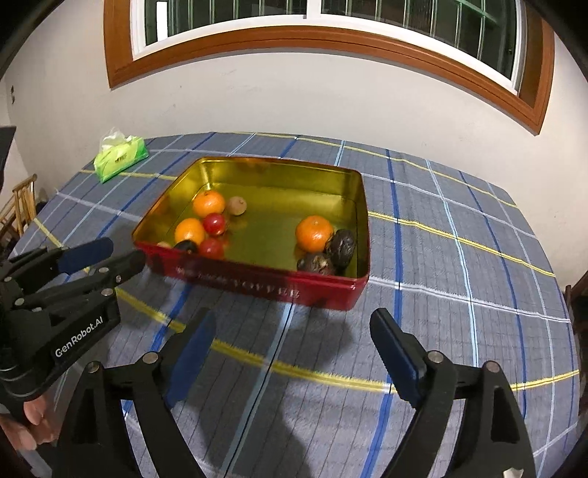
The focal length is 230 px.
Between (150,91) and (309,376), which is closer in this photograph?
(309,376)

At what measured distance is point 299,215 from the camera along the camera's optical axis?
29.1 centimetres

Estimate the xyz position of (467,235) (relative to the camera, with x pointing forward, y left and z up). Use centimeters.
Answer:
(28.4, -28.1, 2.3)

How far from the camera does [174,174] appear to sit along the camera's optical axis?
0.367 m

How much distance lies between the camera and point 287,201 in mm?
309

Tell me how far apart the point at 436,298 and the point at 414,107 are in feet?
1.735

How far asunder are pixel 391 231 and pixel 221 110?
61.4 cm

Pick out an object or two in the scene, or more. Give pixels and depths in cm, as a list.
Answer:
- brown kiwi [236, 205]: 27.2 cm
- red tin [257, 283]: 19.1 cm
- green tissue pack [119, 158]: 37.2 cm

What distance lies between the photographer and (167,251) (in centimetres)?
18.6

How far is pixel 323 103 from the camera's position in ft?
1.705

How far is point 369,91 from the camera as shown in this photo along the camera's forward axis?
1.516ft

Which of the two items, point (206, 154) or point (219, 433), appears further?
point (206, 154)

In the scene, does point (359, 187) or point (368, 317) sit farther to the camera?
point (359, 187)

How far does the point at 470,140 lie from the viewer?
457 mm

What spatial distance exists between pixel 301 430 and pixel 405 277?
0.188m

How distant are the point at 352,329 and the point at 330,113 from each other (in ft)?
1.854

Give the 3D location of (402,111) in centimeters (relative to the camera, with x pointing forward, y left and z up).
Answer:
(47.5, -29.6, 37.4)

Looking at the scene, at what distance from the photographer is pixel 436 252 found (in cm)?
25.7
